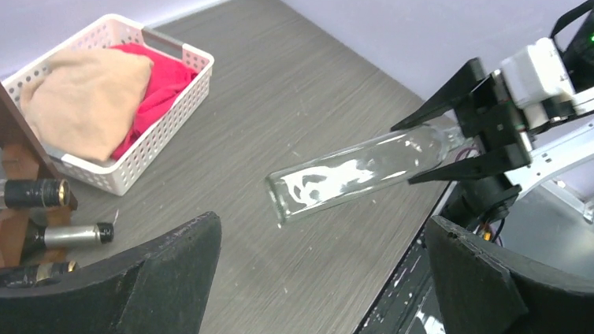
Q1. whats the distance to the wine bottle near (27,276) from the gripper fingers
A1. 30.6 centimetres

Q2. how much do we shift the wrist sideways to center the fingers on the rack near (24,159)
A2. 33.0 centimetres left

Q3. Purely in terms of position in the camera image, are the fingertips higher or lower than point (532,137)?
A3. lower

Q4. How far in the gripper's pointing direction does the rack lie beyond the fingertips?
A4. 17.2 centimetres

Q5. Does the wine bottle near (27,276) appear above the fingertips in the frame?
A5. no

